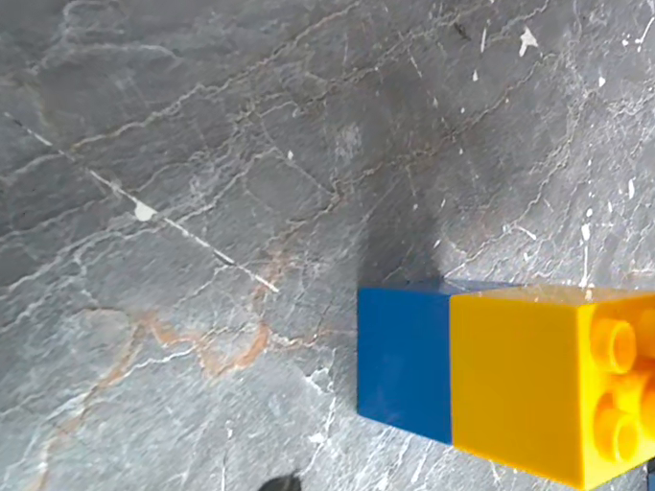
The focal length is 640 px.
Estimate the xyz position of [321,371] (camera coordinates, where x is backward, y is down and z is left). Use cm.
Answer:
(-17.9, 3.0, -0.1)

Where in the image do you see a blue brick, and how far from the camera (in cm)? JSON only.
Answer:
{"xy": [403, 362], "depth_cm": 16.7}

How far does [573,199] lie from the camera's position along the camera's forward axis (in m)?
0.231

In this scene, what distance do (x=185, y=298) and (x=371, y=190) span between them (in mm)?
55

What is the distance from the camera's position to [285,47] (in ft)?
0.564

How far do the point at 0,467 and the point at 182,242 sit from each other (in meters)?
0.049

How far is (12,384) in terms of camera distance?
14.7 centimetres

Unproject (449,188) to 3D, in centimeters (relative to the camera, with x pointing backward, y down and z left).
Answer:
(-20.0, -1.7, -3.9)

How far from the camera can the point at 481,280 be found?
0.680ft

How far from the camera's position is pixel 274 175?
171 millimetres

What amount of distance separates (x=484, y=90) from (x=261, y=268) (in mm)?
93

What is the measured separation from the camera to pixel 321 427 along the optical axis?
17.9 centimetres

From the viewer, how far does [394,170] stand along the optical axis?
18.9 centimetres

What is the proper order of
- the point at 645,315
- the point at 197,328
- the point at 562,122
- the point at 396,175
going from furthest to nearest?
1. the point at 562,122
2. the point at 396,175
3. the point at 197,328
4. the point at 645,315

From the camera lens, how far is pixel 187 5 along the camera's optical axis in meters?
0.160

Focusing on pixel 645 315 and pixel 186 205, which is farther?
pixel 186 205

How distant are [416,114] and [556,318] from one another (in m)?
0.089

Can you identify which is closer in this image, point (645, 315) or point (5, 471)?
point (645, 315)
